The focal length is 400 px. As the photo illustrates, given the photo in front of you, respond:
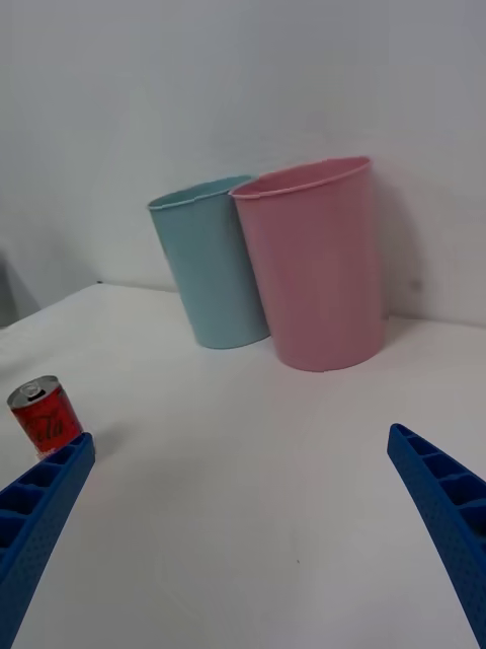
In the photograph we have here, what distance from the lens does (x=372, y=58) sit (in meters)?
0.436

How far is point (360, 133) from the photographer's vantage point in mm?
483

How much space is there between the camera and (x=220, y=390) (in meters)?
0.510

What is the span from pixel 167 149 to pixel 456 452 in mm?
651

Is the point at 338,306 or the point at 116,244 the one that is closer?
the point at 338,306

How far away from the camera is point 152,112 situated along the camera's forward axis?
0.694 metres

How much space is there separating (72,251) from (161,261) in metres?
0.427

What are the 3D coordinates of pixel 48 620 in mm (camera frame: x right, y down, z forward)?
(-143, 219, 295)

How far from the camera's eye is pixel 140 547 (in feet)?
1.089

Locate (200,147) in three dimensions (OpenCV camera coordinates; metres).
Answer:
(-0.063, -0.301, 0.663)

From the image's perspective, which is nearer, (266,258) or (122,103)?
(266,258)

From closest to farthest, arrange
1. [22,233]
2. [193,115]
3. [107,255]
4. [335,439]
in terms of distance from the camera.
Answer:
[335,439] → [193,115] → [107,255] → [22,233]

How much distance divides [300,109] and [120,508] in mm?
516

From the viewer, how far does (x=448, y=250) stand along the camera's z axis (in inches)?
19.05

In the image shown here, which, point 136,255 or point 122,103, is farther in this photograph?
point 136,255

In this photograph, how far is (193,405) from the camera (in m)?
0.496

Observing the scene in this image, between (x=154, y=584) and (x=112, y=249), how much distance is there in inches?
33.77

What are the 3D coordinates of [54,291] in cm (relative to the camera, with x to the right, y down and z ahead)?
(-66.6, -13.0, 143.1)

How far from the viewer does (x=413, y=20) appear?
39.7cm

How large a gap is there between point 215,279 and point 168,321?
0.236 m

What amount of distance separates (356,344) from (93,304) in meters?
0.699

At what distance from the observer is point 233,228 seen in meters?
0.518

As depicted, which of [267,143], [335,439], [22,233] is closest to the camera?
[335,439]
